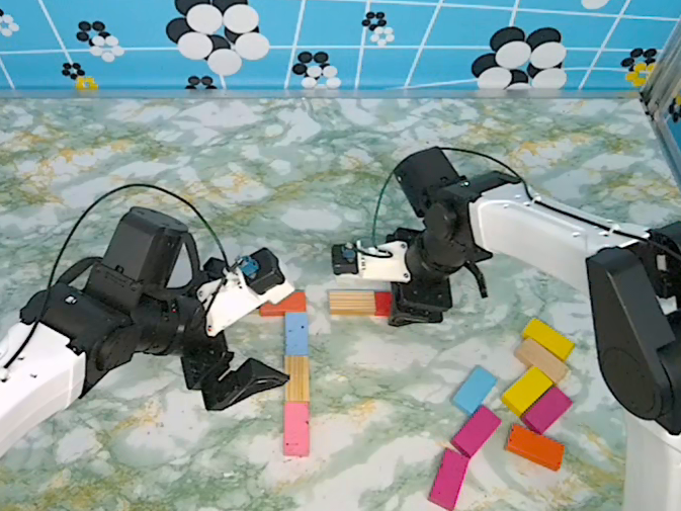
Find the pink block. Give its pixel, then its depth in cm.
(295, 417), 88.5 cm
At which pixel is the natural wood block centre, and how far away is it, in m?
(343, 303), 0.976 m
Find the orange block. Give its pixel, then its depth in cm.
(519, 439), 87.9 cm
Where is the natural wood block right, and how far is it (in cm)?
(530, 354), 93.3 cm
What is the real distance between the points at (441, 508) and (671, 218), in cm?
55.4
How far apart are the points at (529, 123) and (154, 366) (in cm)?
70.0
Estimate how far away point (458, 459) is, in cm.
85.1
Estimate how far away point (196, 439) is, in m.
0.878
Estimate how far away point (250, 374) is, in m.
0.686
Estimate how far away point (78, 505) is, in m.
0.832
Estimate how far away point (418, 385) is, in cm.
91.6
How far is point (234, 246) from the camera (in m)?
1.052
